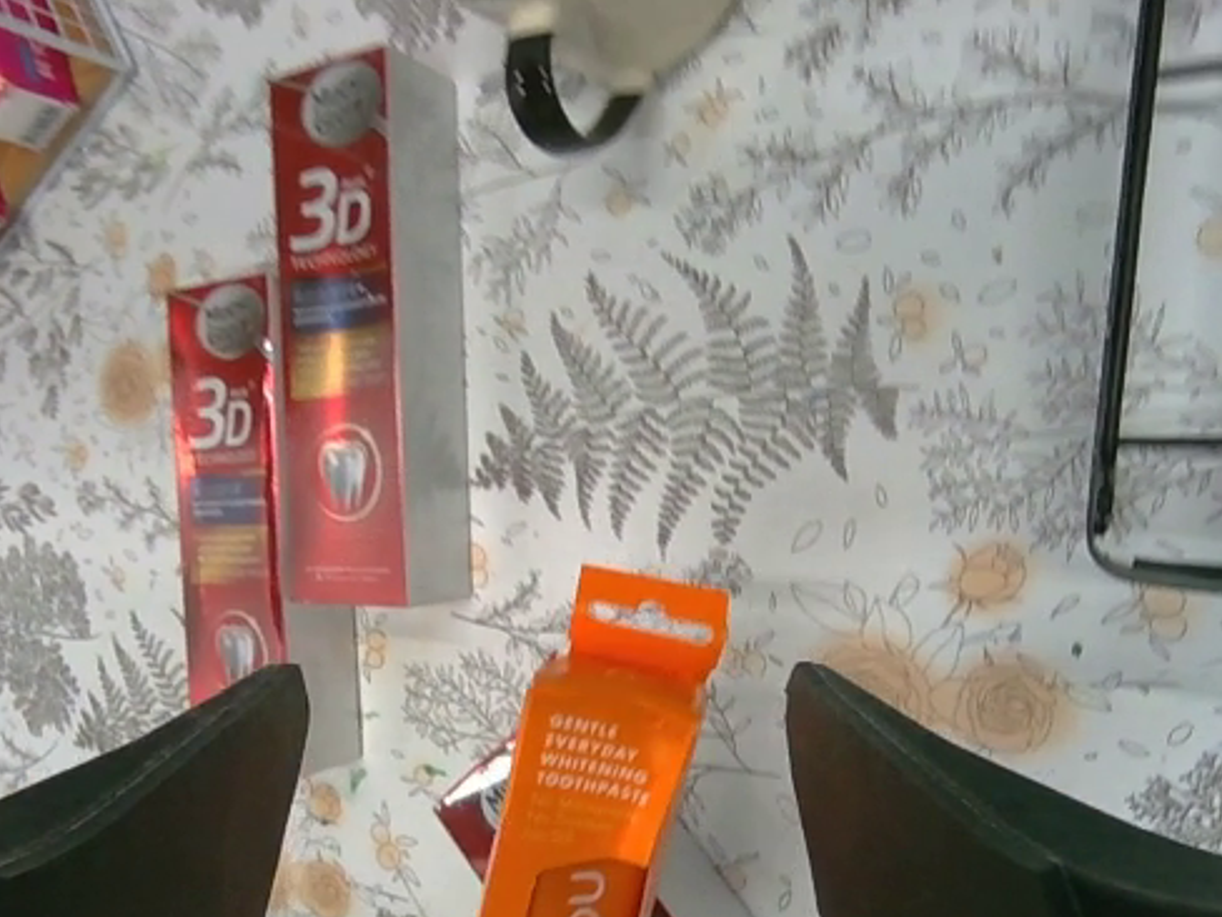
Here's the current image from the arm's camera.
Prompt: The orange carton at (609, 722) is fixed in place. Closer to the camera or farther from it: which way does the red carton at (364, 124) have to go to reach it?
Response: Closer

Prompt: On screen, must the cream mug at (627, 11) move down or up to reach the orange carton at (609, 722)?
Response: Down

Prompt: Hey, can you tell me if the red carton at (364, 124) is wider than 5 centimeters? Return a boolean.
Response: True

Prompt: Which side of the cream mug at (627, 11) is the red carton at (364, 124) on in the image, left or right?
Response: Left

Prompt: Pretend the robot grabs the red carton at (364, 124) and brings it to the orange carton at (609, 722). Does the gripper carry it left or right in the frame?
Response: Right

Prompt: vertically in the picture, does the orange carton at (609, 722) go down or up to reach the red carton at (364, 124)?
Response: Up

